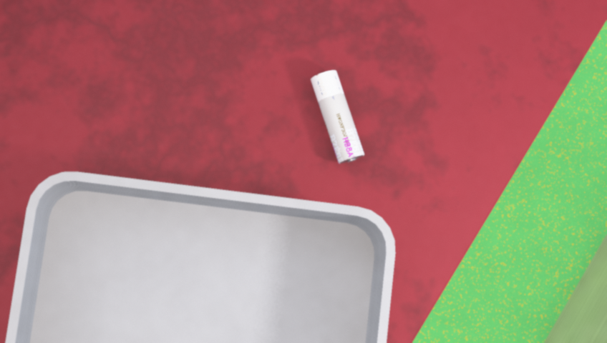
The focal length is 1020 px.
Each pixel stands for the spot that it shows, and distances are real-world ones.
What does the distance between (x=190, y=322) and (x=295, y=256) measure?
0.09 m

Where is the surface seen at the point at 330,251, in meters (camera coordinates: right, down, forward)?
(0.021, 0.062, 0.780)

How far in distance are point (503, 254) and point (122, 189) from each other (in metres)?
0.90

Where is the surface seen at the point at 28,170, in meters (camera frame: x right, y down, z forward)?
(-0.209, -0.001, 0.773)

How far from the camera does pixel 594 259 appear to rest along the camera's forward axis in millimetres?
1519

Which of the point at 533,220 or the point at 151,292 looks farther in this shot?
the point at 533,220

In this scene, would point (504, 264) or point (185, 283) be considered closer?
point (185, 283)

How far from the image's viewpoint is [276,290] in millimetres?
773

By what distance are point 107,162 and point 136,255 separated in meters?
0.07

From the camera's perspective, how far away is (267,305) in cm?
77.0

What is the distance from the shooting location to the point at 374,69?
808 mm

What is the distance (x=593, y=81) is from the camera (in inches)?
61.82

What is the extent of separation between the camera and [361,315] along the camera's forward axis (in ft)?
2.54

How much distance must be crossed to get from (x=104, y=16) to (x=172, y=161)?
0.416 feet

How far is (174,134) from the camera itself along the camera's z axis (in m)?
0.79

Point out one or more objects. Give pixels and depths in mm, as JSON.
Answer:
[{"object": "battery", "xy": [337, 116], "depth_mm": 778}]

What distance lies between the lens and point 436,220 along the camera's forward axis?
794 millimetres
